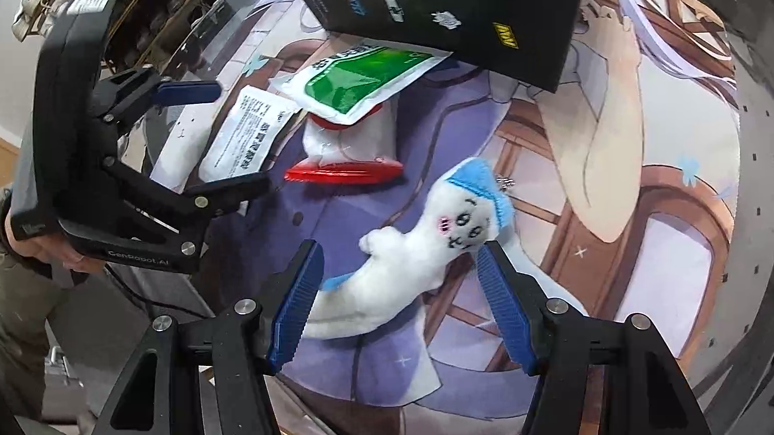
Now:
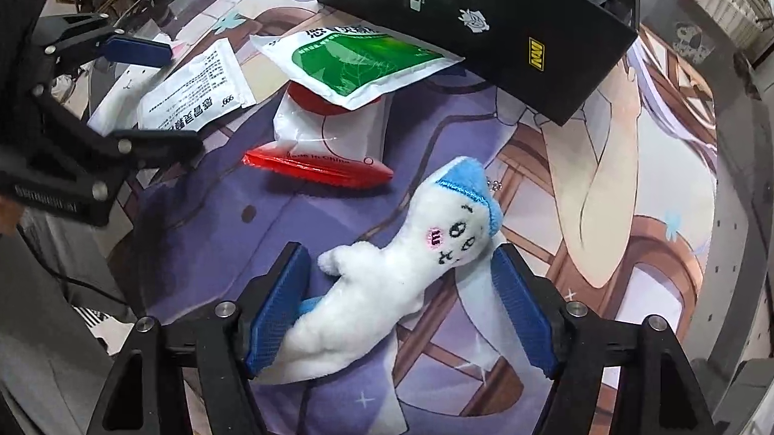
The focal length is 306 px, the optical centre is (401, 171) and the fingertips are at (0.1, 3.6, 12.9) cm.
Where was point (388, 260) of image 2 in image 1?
[409, 242]
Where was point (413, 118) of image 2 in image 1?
[418, 115]
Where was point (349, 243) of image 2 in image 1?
[379, 228]
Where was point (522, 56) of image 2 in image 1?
[496, 40]
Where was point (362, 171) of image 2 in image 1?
[378, 168]
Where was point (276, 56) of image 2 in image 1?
[293, 92]
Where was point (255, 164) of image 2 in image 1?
[295, 179]
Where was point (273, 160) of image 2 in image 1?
[308, 173]
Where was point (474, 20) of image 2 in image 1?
[446, 19]
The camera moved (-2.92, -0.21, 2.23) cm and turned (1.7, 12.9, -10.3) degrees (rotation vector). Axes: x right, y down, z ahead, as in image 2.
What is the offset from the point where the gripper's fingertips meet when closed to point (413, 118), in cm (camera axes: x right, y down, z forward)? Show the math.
Same point in image 1: (418, 115)
Lens distortion: small
Without the rotation = (418, 115) rotated by (-1.7, -12.9, 10.3) degrees = (358, 122)
Disparity in x = 358 − 413 = -55 px
Pixels from centre = 358 − 401 = -43 px
Depth = (focal length × move right − pixels from centre × move ahead) / disparity = (306 × (-2.92) − (-43) × 2.23) / (-55) = (-893.52 − (-95.89)) / (-55) = -797.63 / (-55) = 14.5 cm
Right of the camera = (x − centre x) × depth / focal length = (413 − 401) × 14.5 / 306 = 0.6 cm
Down from the camera = (y − centre y) × depth / focal length = (118 − 171) × 14.5 / 306 = -2.5 cm
Offset = (right, down, depth) − fingertips = (0.6, -2.5, 14.5) − (0.1, 3.6, 12.9) = (0.5, -6.1, 1.6) cm
Would closing now pinch that exact spot? no
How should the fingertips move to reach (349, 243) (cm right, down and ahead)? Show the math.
Same point in image 1: (379, 228)
Lens distortion: small
Without the rotation = (379, 228) rotated by (-1.7, -12.9, 10.3) degrees = (296, 229)
Disparity in x = 296 − 349 = -53 px
Pixels from centre = 296 − 401 = -105 px
Depth = (focal length × move right − pixels from centre × move ahead) / disparity = (306 × (-2.92) − (-105) × 2.23) / (-53) = (-893.52 − (-234.15)) / (-53) = -659.37 / (-53) = 12.4 cm
Right of the camera = (x − centre x) × depth / focal length = (349 − 401) × 12.4 / 306 = -2.1 cm
Down from the camera = (y − centre y) × depth / focal length = (243 − 171) × 12.4 / 306 = 2.9 cm
Offset = (right, down, depth) − fingertips = (-2.1, 2.9, 12.4) − (0.1, 3.6, 12.9) = (-2.2, -0.7, -0.5) cm
Would closing now pinch that exact spot? maybe
